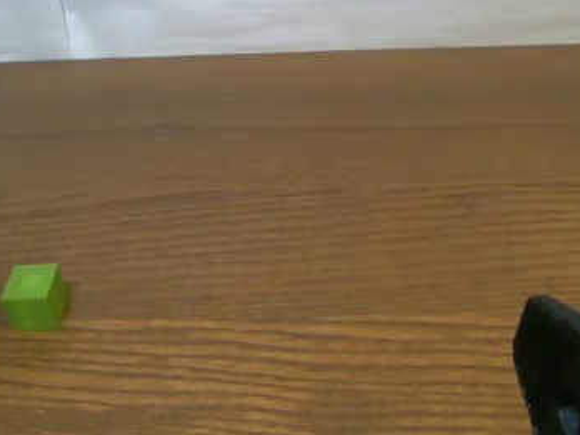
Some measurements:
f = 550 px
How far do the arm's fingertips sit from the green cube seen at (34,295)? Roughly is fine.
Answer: 24 cm
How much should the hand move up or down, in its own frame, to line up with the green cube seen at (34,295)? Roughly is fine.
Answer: down 14 cm
